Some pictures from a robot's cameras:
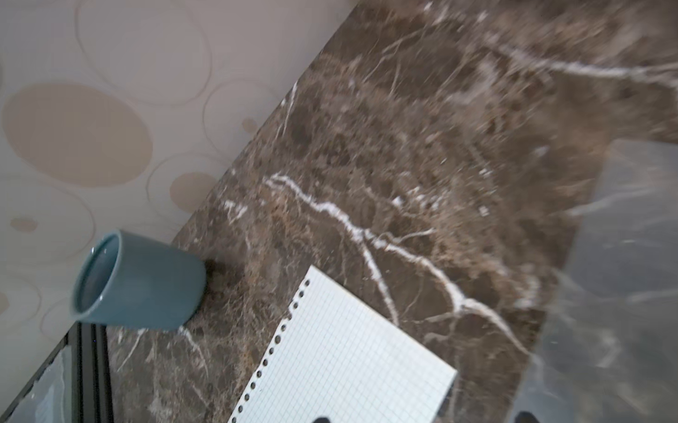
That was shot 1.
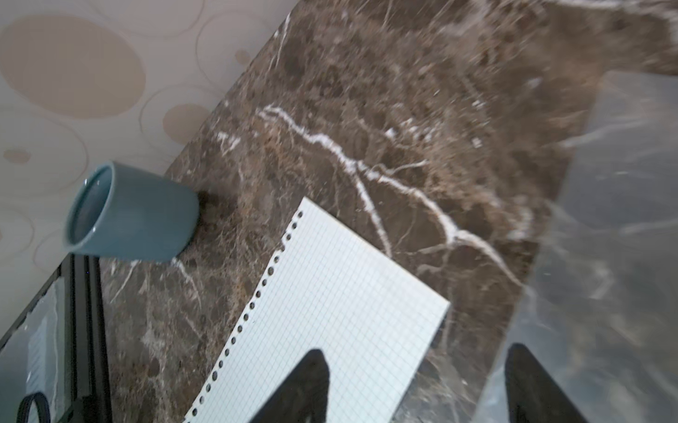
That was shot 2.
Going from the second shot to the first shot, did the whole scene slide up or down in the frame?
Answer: Down
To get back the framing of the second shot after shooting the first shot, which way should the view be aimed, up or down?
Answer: Down
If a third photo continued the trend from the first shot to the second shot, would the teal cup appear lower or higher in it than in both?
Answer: Higher
